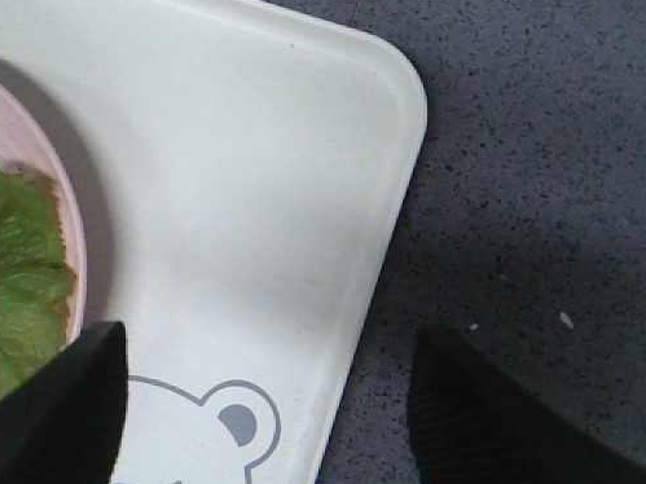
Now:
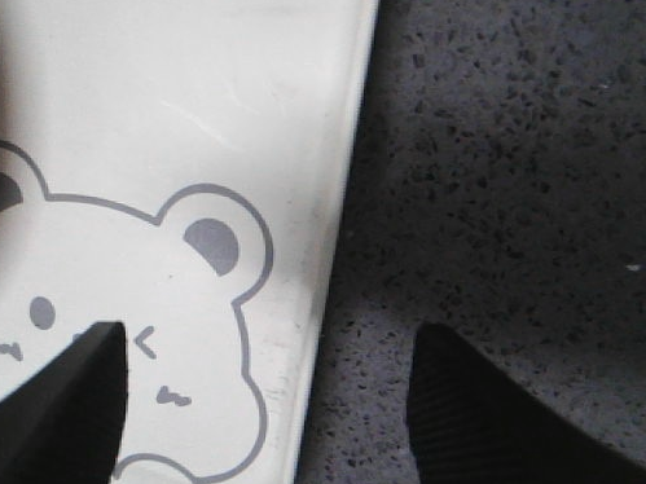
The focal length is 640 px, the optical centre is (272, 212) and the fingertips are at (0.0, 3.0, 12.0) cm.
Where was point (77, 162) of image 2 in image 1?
[151, 354]
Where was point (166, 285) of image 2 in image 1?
[197, 450]
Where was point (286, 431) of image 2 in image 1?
out of view
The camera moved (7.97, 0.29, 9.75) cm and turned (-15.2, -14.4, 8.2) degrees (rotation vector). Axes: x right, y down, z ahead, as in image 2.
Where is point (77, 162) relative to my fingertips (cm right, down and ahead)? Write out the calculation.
In image 1: (151, 354)
Lens distortion: small
With the camera's turn undone = (151, 354) rotated by (15.2, 14.4, -8.2) degrees = (323, 185)
Shift in x = 323 - 77 = 246 px
Pixels from centre = 323 - 272 = 51 px
Depth = (focal length * move right - pixels from centre * move ahead) / shift = (640 * 7.97 - 51 * 9.75) / 246 = (5100.8 - 497.25) / 246 = 4603.55 / 246 = 18.7 cm
Right of the camera = (x - centre x) * depth / focal length = (77 - 272) * 18.7 / 640 = -5.7 cm
Down from the camera = (y - centre y) * depth / focal length = (162 - 212) * 18.7 / 640 = -1.5 cm
Offset = (right, down, depth) - fingertips = (-5.7, -1.5, 18.7) - (0.0, 3.0, 12.0) = (-5.7, -4.5, 6.7) cm
Would closing now pinch that exact spot? no
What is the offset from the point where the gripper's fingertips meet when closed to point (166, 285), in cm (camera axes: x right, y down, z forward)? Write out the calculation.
In image 1: (197, 450)
Lens distortion: small
With the camera's turn undone = (197, 450) rotated by (15.2, 14.4, -8.2) degrees = (380, 267)
Shift in x = 380 - 166 = 214 px
Pixels from centre = 380 - 272 = 108 px
Depth = (focal length * move right - pixels from centre * move ahead) / shift = (640 * 7.97 - 108 * 9.75) / 214 = (5100.8 - 1053) / 214 = 4047.8 / 214 = 18.9 cm
Right of the camera = (x - centre x) * depth / focal length = (166 - 272) * 18.9 / 640 = -3.1 cm
Down from the camera = (y - centre y) * depth / focal length = (285 - 212) * 18.9 / 640 = 2.2 cm
Offset = (right, down, depth) - fingertips = (-3.1, 2.2, 18.9) - (0.0, 3.0, 12.0) = (-3.1, -0.8, 6.9) cm
Would closing now pinch that exact spot? no
